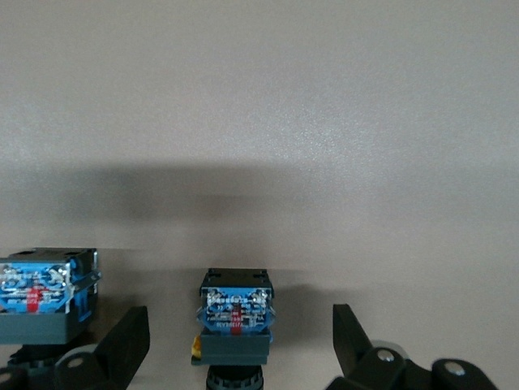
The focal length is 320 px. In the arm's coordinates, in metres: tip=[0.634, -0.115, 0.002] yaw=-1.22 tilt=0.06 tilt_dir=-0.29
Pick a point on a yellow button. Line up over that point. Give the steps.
Yellow button: at (196, 348)
Where the gripper would land: (240, 310)
Offset right in the picture ≈ -0.022 m
Offset up in the picture ≈ -0.013 m
Picture right, in the arm's axes = (cos(yaw), sin(yaw)) = (cos(-1.22), sin(-1.22)) = (0.344, -0.939)
Picture up, in the arm's axes = (-sin(yaw), cos(yaw)) = (0.939, 0.344)
Move = offset right · picture right + offset up · picture up = -0.022 · (0.344, -0.939) + (-0.013) · (0.939, 0.344) = (-0.020, 0.016) m
New position = tip + move = (0.634, -0.115) + (-0.020, 0.016) = (0.614, -0.099) m
Distance to move = √((-0.020)² + 0.016²) = 0.026 m
Lined up before moving (within 0.02 m)? 0.026 ≥ 0.02, so no
